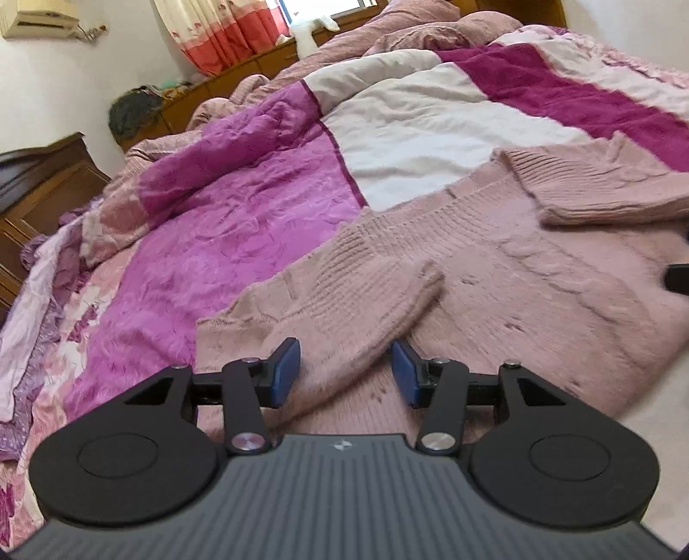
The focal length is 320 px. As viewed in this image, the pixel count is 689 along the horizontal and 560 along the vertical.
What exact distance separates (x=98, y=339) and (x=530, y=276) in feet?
1.536

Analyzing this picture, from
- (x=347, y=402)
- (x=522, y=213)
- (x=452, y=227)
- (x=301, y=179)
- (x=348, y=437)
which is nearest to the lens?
(x=348, y=437)

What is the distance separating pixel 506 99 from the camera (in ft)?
1.420

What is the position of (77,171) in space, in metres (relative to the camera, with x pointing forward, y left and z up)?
(1.185, 1.387, 0.516)

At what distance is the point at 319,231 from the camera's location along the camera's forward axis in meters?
0.318

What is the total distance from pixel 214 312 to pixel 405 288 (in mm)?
182

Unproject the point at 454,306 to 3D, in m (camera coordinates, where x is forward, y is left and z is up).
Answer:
(0.172, -0.061, -0.020)

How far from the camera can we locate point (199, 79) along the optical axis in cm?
193.1

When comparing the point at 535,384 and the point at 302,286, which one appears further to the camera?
the point at 302,286

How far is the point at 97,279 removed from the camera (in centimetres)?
49.5

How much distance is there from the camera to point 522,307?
148mm

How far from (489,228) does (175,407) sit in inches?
8.27

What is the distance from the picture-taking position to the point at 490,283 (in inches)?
6.81

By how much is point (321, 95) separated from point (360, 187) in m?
0.304

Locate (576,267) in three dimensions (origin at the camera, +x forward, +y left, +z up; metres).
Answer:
(0.142, -0.126, 0.002)

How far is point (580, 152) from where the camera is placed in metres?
0.245

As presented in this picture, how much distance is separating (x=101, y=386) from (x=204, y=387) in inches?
10.55

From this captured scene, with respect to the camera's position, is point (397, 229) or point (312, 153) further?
point (312, 153)

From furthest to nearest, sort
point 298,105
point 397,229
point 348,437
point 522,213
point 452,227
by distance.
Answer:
point 298,105 > point 397,229 > point 452,227 > point 522,213 > point 348,437

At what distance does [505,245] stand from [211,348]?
213mm

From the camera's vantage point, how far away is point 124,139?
178.5 centimetres

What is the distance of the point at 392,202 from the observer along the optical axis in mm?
307

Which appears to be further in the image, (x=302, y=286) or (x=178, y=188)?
(x=178, y=188)
